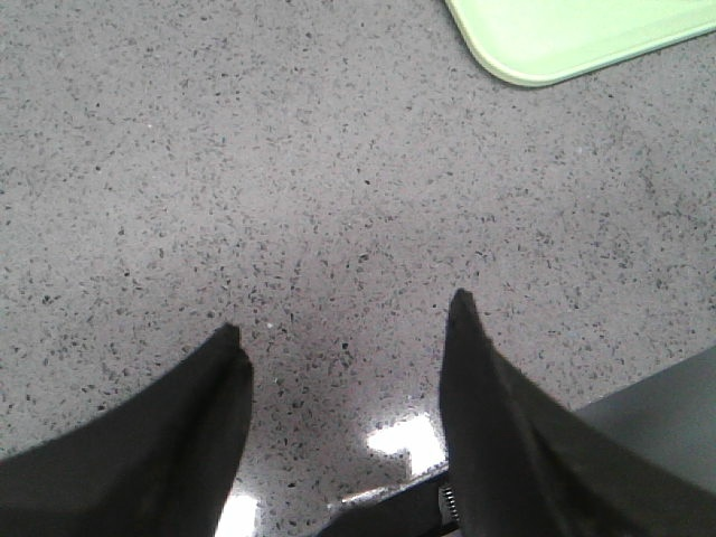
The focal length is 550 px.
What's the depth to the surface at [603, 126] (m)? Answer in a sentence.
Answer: The surface at [603, 126] appears at a camera distance of 0.287 m.
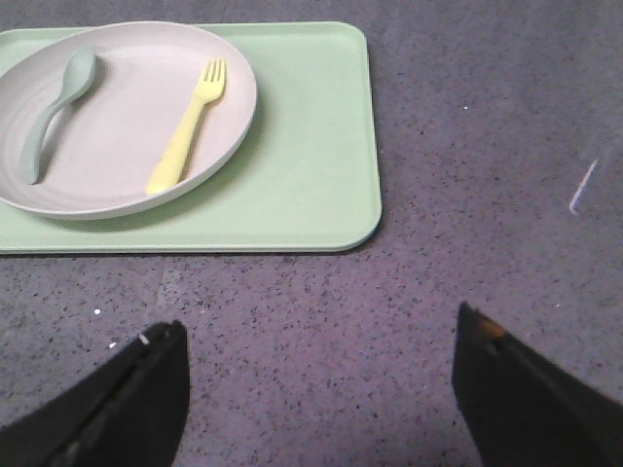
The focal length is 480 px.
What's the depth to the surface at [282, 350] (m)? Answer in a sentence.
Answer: The surface at [282, 350] appears at a camera distance of 0.283 m.
